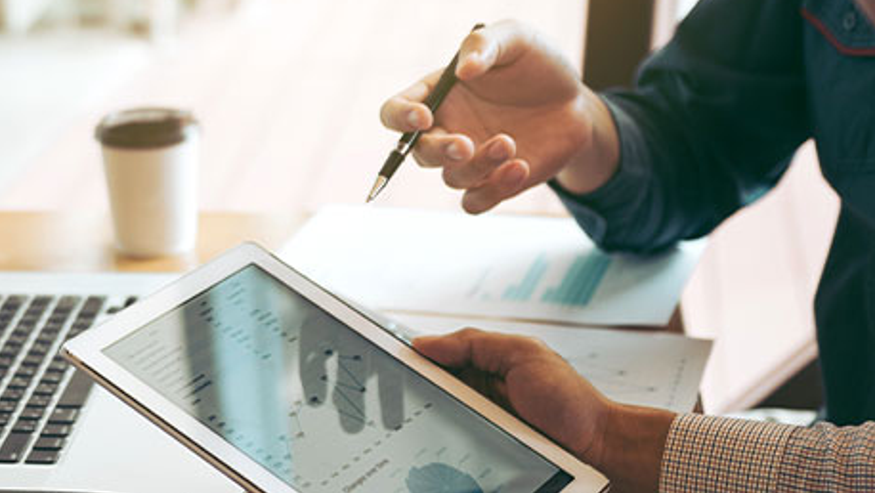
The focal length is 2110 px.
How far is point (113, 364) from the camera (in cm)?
99.6
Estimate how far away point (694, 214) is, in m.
1.331
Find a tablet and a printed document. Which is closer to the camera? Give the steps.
Tablet: pixel (341, 425), depth ≈ 100.2 cm
Printed document: pixel (488, 268), depth ≈ 130.3 cm
Comparison: 100.2 < 130.3
Closer: tablet
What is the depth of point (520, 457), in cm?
100.8
